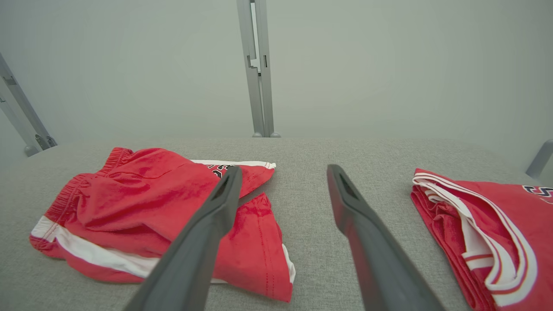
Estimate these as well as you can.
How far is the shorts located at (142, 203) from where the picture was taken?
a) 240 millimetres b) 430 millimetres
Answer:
a)
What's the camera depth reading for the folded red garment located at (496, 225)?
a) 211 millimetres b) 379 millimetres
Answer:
a)
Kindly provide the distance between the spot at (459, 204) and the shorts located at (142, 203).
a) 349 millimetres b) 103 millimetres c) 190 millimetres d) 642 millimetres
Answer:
a)
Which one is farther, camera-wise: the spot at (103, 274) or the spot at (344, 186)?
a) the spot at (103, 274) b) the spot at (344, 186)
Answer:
a)
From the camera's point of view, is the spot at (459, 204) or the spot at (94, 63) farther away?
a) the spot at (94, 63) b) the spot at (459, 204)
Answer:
a)
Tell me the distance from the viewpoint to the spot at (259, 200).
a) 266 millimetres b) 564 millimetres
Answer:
a)
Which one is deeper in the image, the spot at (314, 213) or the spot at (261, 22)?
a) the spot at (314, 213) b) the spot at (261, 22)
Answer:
b)
